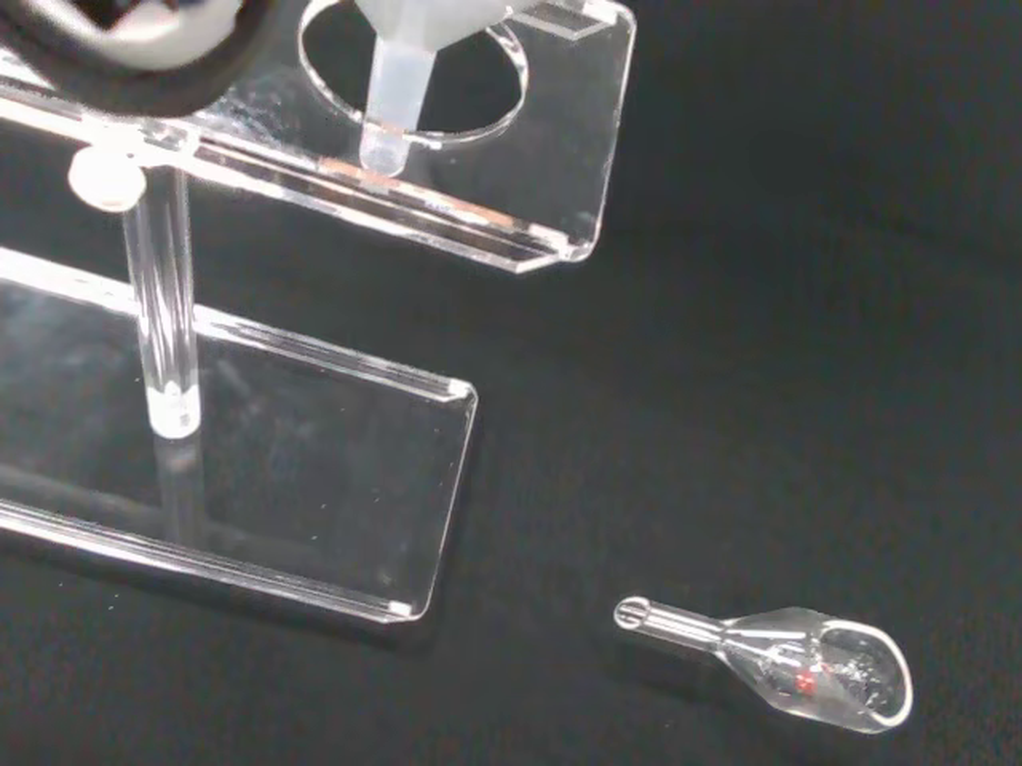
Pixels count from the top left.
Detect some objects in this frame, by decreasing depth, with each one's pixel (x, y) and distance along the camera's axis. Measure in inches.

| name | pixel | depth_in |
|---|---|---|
| clear glass flask | [805, 663] | 13.3 |
| clear acrylic stand | [146, 425] | 13.2 |

